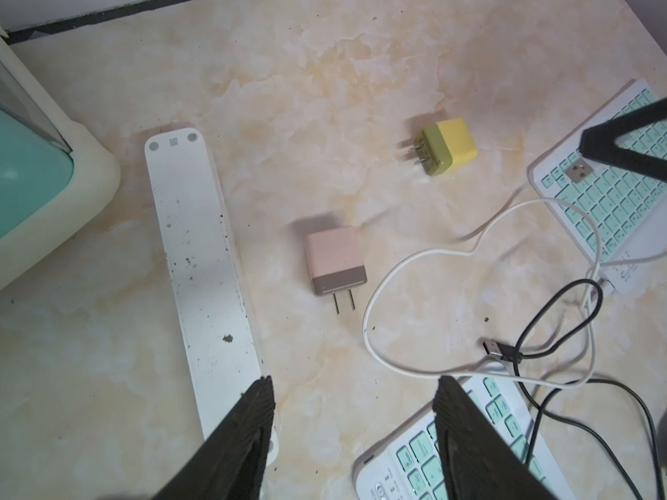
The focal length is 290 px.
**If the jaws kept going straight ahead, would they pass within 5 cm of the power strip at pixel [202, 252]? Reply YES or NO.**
NO

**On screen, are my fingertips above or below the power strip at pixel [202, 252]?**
below

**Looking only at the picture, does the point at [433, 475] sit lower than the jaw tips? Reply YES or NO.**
YES

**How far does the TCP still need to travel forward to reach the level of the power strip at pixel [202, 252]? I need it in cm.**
11

